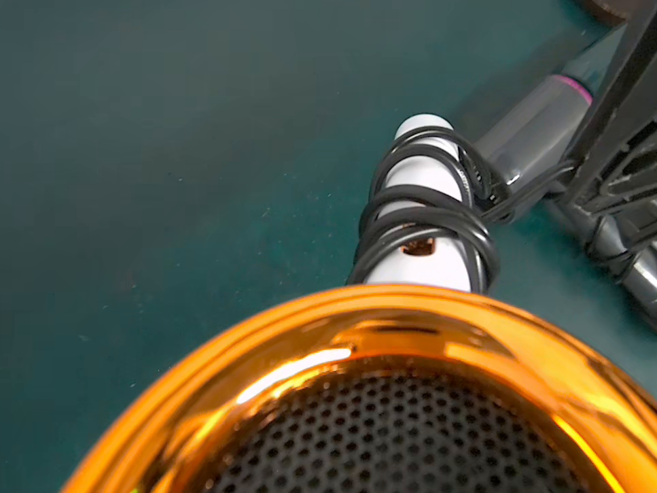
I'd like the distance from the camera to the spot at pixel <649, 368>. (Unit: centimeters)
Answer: 35 centimeters.
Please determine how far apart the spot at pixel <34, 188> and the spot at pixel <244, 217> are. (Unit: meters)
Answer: 0.15 meters.
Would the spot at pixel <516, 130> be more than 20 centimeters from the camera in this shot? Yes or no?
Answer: Yes.
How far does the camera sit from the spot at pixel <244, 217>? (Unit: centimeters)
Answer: 37 centimeters.
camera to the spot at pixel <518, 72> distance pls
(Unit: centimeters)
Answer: 43 centimeters.
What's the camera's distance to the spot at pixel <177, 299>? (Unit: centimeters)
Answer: 36 centimeters.
